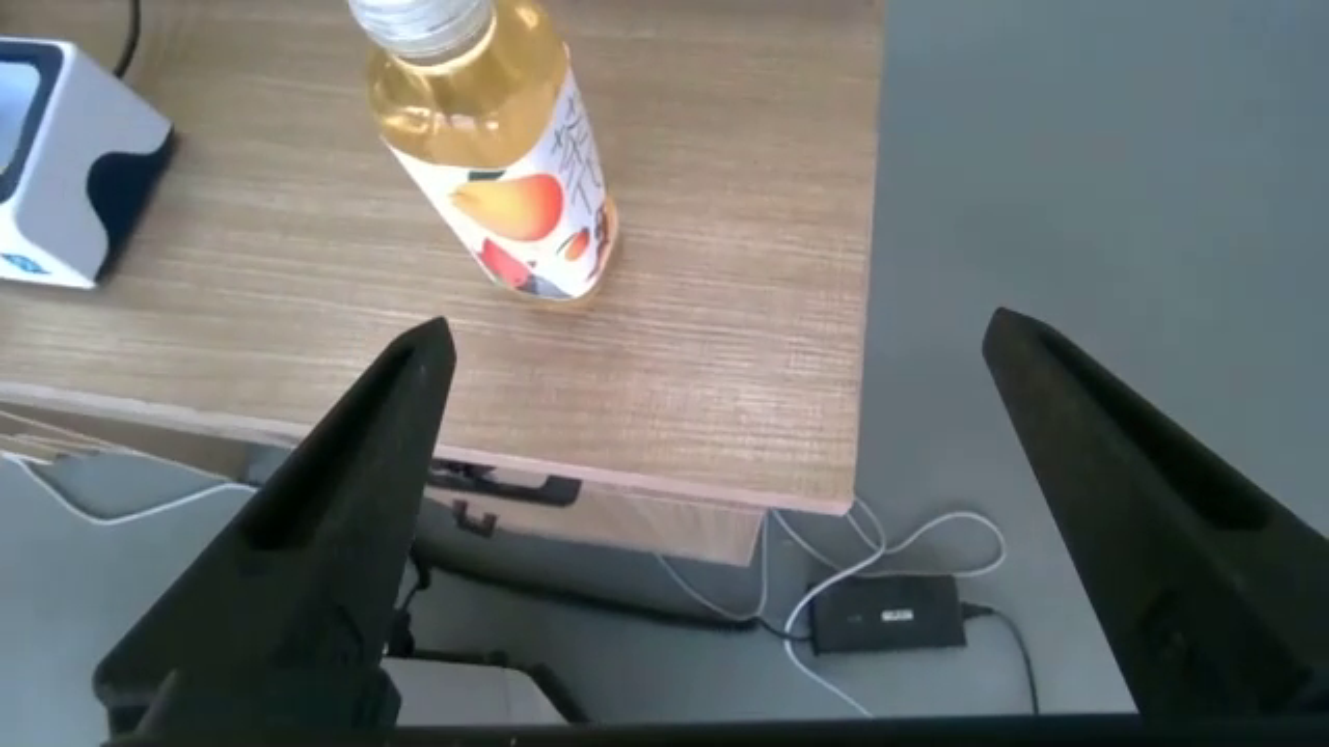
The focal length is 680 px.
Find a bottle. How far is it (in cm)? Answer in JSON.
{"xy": [478, 106], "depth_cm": 19.7}
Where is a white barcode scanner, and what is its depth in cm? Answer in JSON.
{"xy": [86, 135], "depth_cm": 35.6}
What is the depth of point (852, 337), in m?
0.316
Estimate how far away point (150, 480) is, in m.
1.131
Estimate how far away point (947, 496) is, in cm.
101.8
